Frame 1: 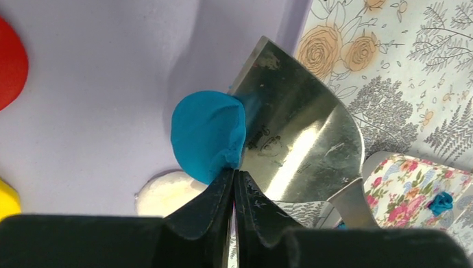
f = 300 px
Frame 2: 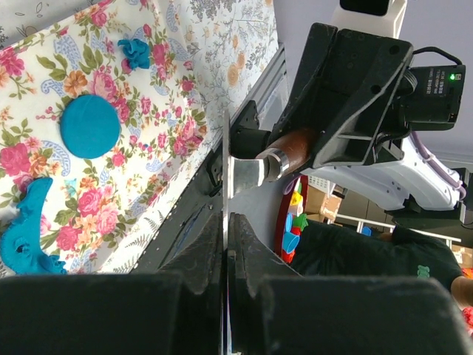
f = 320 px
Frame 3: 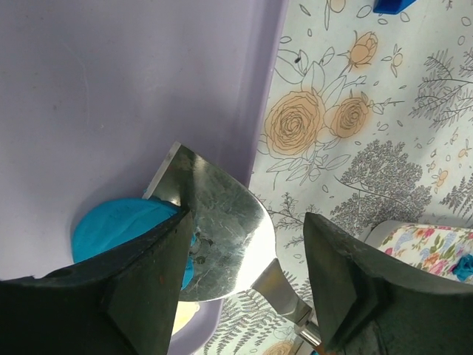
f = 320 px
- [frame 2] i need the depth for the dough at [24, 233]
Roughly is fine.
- 10 in.
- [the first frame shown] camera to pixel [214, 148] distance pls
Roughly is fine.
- 6 in.
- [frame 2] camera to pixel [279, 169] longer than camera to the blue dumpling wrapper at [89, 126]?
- No.
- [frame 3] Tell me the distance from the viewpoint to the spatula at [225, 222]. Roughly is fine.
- 6 in.
